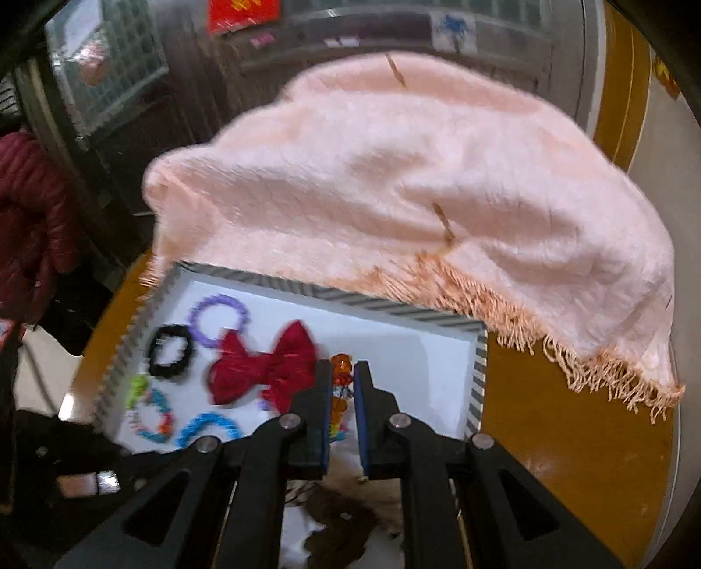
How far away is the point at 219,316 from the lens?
26.0 centimetres

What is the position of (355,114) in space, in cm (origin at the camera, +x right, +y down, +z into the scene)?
(2.1, -23.1, 27.8)

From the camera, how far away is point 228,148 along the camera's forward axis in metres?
0.253

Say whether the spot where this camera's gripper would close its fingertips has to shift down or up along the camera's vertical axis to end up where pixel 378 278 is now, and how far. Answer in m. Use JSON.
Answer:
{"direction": "up", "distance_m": 0.057}

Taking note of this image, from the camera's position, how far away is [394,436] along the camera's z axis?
0.073 m

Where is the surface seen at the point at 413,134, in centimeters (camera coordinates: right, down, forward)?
(8.2, -18.0, 24.6)

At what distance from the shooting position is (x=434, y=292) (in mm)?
243

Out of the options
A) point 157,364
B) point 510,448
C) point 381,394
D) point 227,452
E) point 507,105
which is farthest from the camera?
point 507,105

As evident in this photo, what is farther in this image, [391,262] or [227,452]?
[391,262]

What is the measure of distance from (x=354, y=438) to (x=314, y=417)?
0.120 m

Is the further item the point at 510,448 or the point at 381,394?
the point at 510,448

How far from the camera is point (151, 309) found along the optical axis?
24.5 centimetres

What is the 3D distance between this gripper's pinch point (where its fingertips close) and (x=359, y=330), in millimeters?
107

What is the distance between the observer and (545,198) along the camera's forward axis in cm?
15.6

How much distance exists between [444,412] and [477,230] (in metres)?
0.171

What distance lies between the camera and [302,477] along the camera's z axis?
0.067 metres

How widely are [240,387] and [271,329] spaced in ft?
0.213

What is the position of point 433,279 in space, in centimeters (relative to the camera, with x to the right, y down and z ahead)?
(9.1, -1.8, 24.6)

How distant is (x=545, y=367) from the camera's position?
0.190 metres

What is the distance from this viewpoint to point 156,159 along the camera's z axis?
0.649 meters

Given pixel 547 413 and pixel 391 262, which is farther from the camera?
pixel 391 262

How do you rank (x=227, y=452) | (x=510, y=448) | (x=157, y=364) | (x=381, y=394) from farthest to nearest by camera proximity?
1. (x=157, y=364)
2. (x=510, y=448)
3. (x=381, y=394)
4. (x=227, y=452)

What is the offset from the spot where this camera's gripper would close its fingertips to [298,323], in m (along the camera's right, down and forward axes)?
(-0.033, -0.017, 0.080)

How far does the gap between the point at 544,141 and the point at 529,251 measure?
14.0 cm

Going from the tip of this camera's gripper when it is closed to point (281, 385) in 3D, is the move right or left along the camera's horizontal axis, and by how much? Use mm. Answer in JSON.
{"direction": "left", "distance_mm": 44}

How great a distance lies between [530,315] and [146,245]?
1530 mm

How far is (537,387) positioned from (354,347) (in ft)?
0.574
